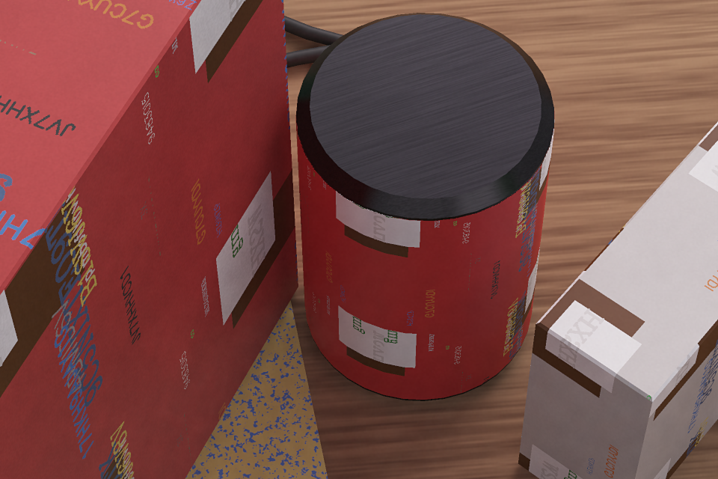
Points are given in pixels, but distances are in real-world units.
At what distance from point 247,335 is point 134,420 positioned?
0.263ft

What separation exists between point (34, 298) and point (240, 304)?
15.8 cm

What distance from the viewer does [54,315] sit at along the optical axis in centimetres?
49.8

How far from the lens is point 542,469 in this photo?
644 mm

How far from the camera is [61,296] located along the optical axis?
0.50 meters

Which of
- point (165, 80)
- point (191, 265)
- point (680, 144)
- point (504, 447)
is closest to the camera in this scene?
point (165, 80)

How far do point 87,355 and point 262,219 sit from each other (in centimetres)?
10.9

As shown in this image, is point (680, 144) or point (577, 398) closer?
point (577, 398)

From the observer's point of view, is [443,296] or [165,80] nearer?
[165,80]

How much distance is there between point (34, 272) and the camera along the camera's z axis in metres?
0.48

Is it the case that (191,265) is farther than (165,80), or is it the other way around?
(191,265)

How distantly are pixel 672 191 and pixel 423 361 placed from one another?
0.09 meters

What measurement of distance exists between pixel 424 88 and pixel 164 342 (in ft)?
0.34

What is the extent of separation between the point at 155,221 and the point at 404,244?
0.08 m

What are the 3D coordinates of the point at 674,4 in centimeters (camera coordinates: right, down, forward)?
(11.5, -8.5, 75.8)

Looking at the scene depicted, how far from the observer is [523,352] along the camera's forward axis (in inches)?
26.62

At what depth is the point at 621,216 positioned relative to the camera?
27.79 inches

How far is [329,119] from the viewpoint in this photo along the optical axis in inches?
23.28

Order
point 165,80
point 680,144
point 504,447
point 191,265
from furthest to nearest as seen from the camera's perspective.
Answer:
point 680,144 > point 504,447 > point 191,265 > point 165,80

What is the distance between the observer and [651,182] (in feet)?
2.34

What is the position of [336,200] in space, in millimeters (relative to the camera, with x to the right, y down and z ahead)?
(-6, -11, 587)

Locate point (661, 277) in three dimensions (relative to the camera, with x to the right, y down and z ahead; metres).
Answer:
(0.086, 0.011, 0.591)

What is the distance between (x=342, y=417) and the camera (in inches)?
26.11
